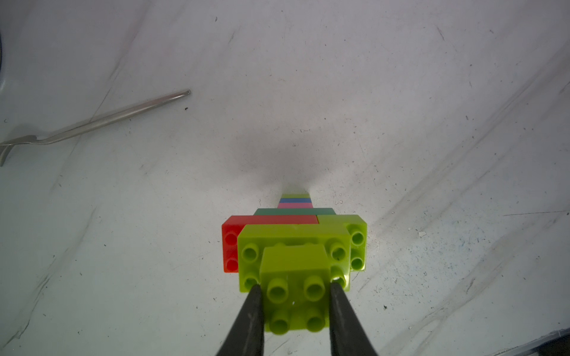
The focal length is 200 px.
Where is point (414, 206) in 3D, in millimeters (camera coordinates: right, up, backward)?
(134, -28, -224)

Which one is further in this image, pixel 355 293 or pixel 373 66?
pixel 355 293

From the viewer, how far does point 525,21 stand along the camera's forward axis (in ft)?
0.64

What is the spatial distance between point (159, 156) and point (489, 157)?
35.5cm

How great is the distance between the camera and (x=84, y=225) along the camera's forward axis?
0.22 m

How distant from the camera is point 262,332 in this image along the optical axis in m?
0.09

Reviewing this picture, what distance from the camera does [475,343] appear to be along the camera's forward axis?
0.25 metres

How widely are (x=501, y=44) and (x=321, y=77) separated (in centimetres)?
18.2

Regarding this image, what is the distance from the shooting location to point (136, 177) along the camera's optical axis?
213 mm

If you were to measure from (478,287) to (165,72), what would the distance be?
417 mm

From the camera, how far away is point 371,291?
0.24m

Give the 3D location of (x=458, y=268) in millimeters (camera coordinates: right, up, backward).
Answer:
(194, -99, -237)

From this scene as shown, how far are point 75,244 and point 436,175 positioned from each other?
0.41 metres

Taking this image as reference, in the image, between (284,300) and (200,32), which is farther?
(200,32)

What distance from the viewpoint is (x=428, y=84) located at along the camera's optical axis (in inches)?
8.03

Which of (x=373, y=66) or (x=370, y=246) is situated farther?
(x=370, y=246)

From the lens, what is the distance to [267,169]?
0.704ft
